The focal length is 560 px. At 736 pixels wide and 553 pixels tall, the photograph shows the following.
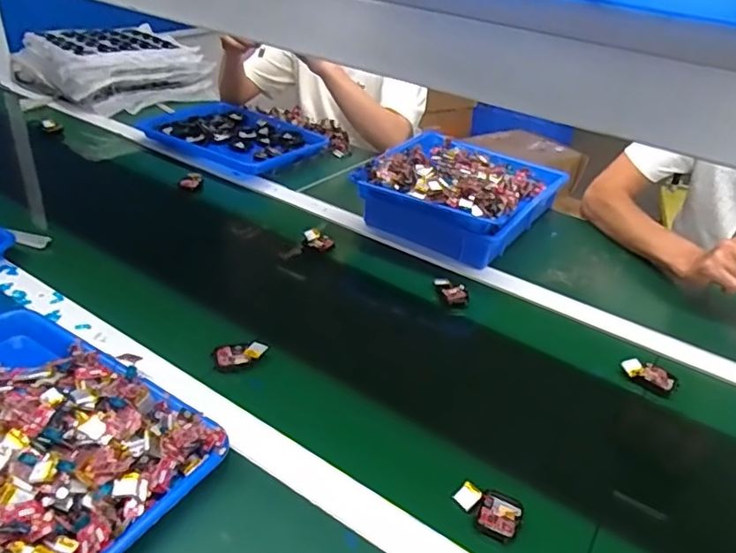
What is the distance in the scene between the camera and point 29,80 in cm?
128.2

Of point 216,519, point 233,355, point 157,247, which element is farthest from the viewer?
point 157,247

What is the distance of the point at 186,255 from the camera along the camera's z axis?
1582 mm

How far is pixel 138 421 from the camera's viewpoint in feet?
1.657

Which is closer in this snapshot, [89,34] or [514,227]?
[514,227]

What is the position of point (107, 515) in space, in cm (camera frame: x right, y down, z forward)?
(-20.1, 18.4, 43.6)

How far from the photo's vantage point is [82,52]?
1.169 m

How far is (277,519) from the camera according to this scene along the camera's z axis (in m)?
0.475

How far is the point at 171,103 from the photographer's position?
1.255 metres

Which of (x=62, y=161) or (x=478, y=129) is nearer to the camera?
(x=62, y=161)

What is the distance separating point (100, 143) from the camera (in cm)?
124.4

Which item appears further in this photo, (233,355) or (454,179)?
(454,179)

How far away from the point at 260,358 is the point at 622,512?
2.485 feet

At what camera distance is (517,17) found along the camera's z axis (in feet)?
0.974

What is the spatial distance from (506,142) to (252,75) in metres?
1.621

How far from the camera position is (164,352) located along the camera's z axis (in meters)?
0.983

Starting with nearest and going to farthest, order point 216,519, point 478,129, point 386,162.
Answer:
point 216,519 < point 386,162 < point 478,129

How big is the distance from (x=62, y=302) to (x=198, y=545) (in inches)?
14.72

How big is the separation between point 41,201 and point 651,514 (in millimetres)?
1536

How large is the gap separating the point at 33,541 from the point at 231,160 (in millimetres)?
731

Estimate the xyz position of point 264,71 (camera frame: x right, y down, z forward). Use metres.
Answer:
(-0.234, -0.463, 1.272)

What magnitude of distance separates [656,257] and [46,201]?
1.378 meters

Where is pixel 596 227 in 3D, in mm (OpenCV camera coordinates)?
(405, -87, 1000)
